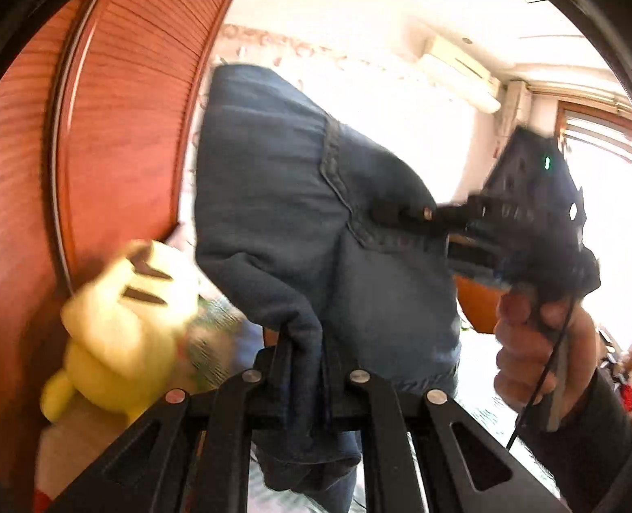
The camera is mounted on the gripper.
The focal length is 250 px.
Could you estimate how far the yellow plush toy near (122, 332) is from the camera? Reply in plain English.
I'd say 277 mm.
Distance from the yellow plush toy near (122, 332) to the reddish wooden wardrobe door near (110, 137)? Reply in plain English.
About 457 mm.
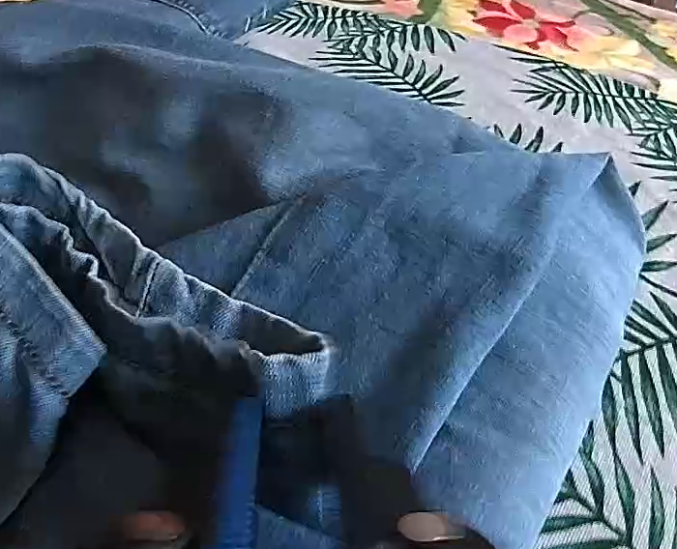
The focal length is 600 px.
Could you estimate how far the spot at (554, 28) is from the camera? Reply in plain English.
I'd say 1066 mm.
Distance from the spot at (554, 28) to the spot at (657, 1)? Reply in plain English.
About 732 mm.
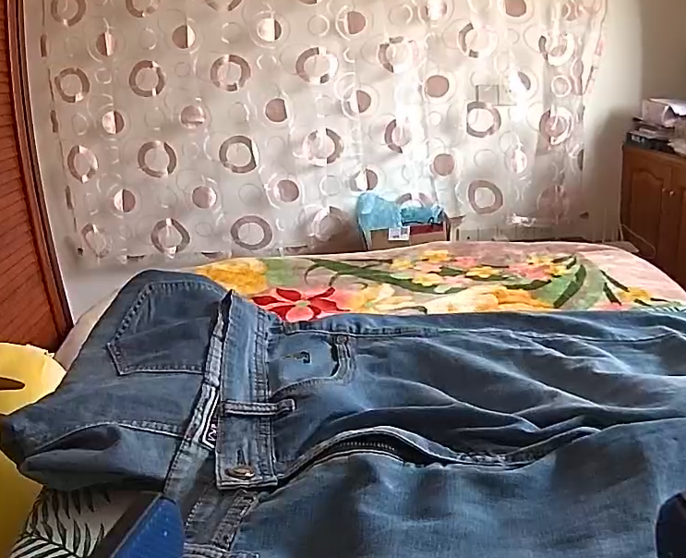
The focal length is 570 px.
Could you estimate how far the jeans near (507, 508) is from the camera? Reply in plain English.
I'd say 286 mm.
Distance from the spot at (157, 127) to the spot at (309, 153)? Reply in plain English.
About 578 mm.
